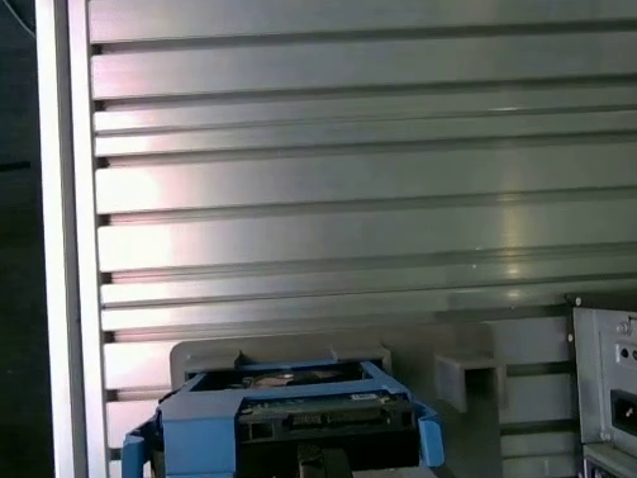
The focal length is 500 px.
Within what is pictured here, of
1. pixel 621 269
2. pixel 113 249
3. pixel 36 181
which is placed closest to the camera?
pixel 113 249

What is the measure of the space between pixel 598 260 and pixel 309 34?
257mm

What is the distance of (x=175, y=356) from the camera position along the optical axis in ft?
1.07

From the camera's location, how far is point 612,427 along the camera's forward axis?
32.3cm

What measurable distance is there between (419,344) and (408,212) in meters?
0.09

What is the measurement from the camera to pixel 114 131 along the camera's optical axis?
0.34 m

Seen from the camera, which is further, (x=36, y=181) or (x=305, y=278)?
(x=36, y=181)

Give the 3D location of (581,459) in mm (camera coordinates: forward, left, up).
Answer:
(340, -180, -151)

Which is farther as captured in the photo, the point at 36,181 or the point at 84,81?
the point at 36,181

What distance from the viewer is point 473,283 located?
35.0 centimetres

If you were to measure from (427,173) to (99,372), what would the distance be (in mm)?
263

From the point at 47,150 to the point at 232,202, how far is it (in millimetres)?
132

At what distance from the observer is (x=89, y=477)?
0.32m

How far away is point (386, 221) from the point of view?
13.76 inches

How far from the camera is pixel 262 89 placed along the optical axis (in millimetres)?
351

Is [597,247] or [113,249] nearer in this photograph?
[113,249]

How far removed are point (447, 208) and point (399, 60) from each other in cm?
10.9

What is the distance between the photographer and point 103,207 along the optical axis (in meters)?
0.34

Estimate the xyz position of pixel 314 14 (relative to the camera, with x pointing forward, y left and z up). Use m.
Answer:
(0.358, 0.003, 0.156)

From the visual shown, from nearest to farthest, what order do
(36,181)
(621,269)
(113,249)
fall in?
(113,249), (621,269), (36,181)

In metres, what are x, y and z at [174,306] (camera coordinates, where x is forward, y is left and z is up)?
(0.335, 0.098, -0.046)

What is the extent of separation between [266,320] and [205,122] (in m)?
0.14

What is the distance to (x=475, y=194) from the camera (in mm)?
356
